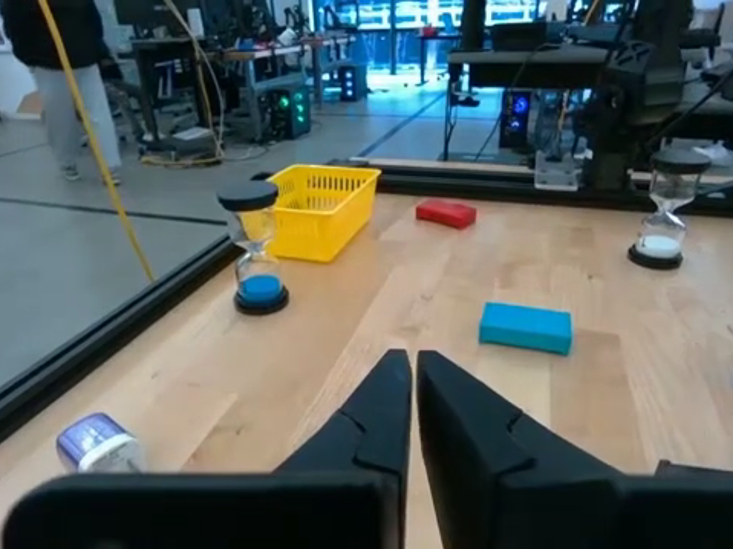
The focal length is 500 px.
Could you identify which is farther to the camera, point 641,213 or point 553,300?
point 641,213

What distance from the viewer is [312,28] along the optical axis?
14.894 ft

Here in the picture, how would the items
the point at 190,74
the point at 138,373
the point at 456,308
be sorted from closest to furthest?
the point at 138,373 → the point at 456,308 → the point at 190,74

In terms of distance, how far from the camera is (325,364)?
1.117ft

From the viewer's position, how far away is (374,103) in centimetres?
510.8

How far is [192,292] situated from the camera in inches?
17.18

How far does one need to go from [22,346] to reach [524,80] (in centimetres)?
189.2

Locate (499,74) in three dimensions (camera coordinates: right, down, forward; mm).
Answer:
(268, -403, 1000)

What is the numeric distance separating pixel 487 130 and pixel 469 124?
20.3 centimetres

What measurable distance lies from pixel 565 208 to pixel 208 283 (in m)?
0.419

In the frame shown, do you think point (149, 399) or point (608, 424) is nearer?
point (608, 424)

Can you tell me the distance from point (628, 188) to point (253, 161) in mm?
3372

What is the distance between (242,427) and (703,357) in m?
0.307

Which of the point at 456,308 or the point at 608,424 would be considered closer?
the point at 608,424

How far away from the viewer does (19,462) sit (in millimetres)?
268

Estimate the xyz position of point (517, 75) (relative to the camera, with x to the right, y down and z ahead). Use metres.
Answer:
(0.295, -0.388, 0.969)

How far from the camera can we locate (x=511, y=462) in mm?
61

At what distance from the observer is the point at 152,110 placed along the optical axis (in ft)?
12.948

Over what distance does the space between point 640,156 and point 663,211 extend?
18.6 centimetres

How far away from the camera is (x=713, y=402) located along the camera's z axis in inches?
11.62

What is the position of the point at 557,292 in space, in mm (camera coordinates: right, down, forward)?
(161, 16, 418)

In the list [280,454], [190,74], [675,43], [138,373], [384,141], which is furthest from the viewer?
[190,74]

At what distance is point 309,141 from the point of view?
4.148 meters
